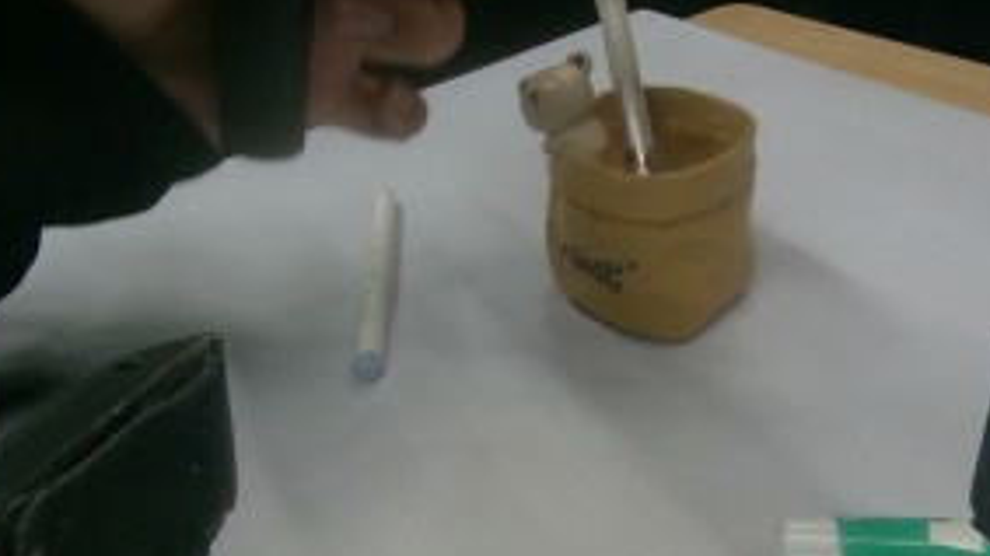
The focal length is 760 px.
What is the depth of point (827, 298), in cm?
30.8
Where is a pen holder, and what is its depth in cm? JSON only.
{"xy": [645, 232], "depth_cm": 26.8}
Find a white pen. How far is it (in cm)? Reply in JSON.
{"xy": [613, 47], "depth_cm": 29.7}
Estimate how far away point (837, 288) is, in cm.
31.2
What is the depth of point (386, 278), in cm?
35.9
